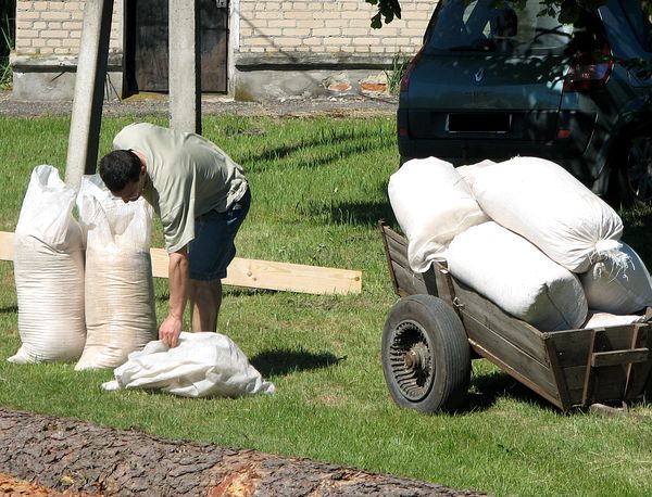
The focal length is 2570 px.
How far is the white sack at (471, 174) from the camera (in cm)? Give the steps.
Opposite edges: (469, 186), (495, 161)
True span ≈ 17.9 cm
Apparent span = sqrt((495 - 469)^2 + (186 - 161)^2) = 36 px
Distance = focal length * true span / apparent span = 2570 * 17.9 / 36 = 1277.9 cm
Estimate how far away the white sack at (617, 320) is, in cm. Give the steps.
Opposite edges: (587, 320), (643, 320)
True span ≈ 25.7 cm
Apparent span = 643 - 587 = 56 px
Distance = focal length * true span / apparent span = 2570 * 25.7 / 56 = 1179.4 cm
